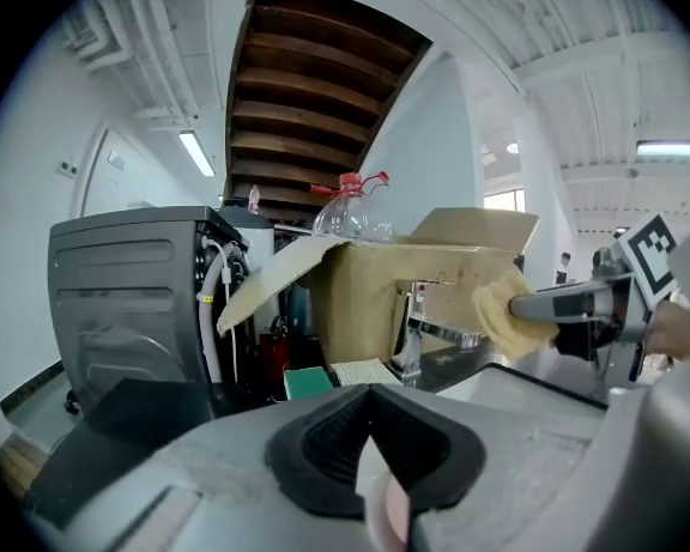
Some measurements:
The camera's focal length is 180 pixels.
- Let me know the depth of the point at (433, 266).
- 0.326 metres
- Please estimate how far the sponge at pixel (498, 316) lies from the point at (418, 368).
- 0.179 metres
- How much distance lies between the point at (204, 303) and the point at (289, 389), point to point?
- 0.266 metres
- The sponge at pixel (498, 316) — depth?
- 0.160 metres
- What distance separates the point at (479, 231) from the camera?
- 0.598 metres
